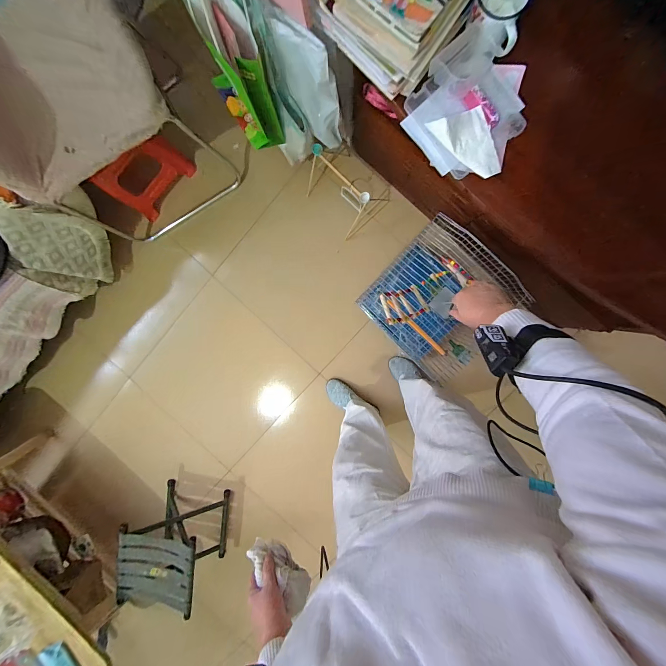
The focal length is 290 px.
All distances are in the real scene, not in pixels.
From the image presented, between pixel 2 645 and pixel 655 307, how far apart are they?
192.4cm

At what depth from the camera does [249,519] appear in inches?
49.58

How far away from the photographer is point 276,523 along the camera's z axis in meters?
1.317

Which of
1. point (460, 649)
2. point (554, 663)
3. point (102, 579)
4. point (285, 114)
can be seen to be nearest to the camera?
point (554, 663)

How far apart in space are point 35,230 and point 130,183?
32.3 cm

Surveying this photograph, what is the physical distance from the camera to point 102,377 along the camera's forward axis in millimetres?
1386

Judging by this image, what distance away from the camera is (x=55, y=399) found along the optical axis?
51.24 inches

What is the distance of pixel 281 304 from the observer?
1261 mm

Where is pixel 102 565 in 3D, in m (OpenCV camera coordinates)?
(-0.846, 0.854, 1.082)

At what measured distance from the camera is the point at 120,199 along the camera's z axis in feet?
3.455

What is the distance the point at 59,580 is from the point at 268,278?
52.18 inches

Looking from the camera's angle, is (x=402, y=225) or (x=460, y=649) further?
(x=402, y=225)

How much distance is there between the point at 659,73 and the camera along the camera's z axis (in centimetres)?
51.8

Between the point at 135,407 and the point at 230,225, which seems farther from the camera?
the point at 135,407

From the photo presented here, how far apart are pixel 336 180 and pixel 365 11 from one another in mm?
608

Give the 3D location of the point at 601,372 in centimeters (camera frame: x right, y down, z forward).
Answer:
(25.1, 3.7, 27.5)

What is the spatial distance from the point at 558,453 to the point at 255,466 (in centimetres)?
127.0

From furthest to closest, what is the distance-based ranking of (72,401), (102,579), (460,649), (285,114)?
(72,401)
(102,579)
(285,114)
(460,649)

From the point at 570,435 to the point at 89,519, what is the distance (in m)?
1.688

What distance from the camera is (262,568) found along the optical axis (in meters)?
0.541

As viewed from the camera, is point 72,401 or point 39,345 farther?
point 72,401

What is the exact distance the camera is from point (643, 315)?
22.96 inches

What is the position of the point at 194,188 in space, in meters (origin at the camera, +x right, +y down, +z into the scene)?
(-0.547, -0.574, 1.166)
